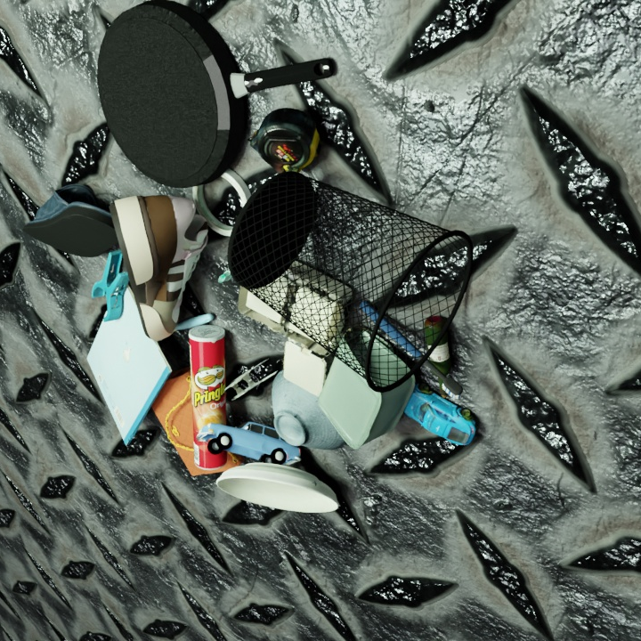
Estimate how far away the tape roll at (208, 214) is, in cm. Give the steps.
Edge pixels: (202, 185), (228, 237)
Actual size across the view ≈ 7.5 cm
Apparent size = √((228 − 202)² + (237 − 185)²) = 58 px
Focal length ≈ 820 px
Distance from the camera = focal length × actual size / apparent size = 820 × 7.5 / 58 = 106.0 cm
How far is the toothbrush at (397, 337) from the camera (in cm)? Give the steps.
Edge pixels: (363, 301), (459, 396)
Actual size across the view ≈ 15.8 cm
Apparent size = √((459 − 363)² + (396 − 301)²) = 135 px
Distance from the camera = focal length × actual size / apparent size = 820 × 15.8 / 135 = 96.0 cm
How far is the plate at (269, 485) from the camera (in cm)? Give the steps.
Edge pixels: (216, 482), (338, 503)
Actual size across the view ≈ 18.3 cm
Apparent size = √((338 − 216)² + (503 − 482)²) = 124 px
Distance from the camera = focal length × actual size / apparent size = 820 × 18.3 / 124 = 121.0 cm
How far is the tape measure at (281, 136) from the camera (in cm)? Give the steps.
Edge pixels: (250, 140), (320, 140)
Actual size across the view ≈ 7.8 cm
Apparent size = 320 − 250 = 70 px
Distance from the camera = focal length × actual size / apparent size = 820 × 7.8 / 70 = 91.4 cm
